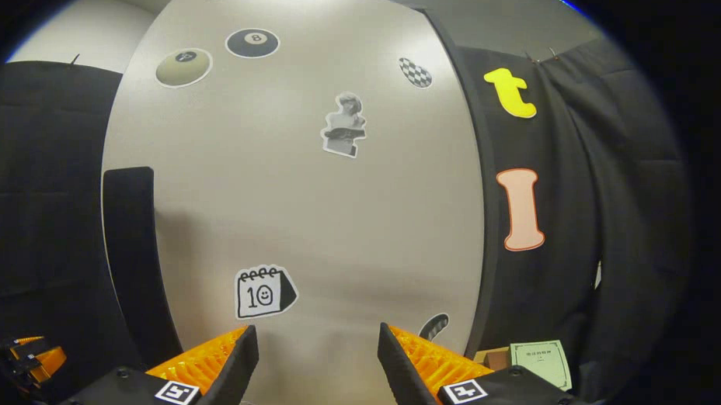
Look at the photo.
[request] Pick the farther one: pixel (400, 334) or pixel (433, 358).
(1) pixel (400, 334) (2) pixel (433, 358)
[reply] 1
[request] Which lies at a shorter distance from the camera: pixel (482, 378) or pixel (249, 351)?
(1) pixel (482, 378) (2) pixel (249, 351)
[reply] 1
[request] Is pixel (239, 338) at a shallower depth than pixel (223, 402)?
(1) No (2) Yes
[reply] 1
[request] What's the camera depth reading for pixel (426, 365)?
(1) 9 centimetres (2) 4 centimetres
[reply] 1
